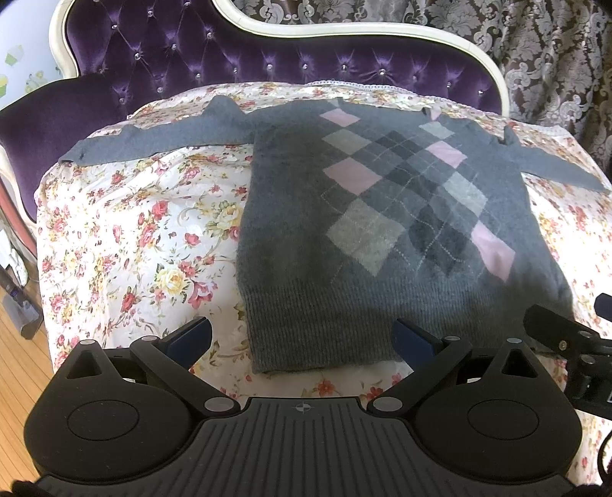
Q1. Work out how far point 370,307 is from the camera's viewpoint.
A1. Around 0.176 metres.

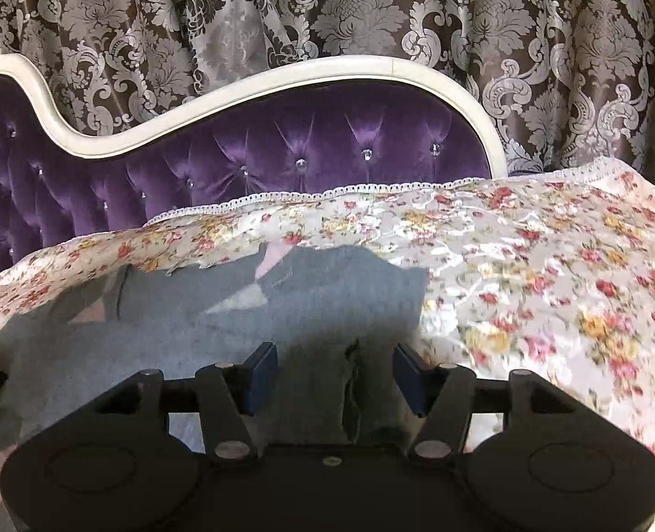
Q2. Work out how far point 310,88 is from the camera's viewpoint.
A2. Around 0.426 metres.

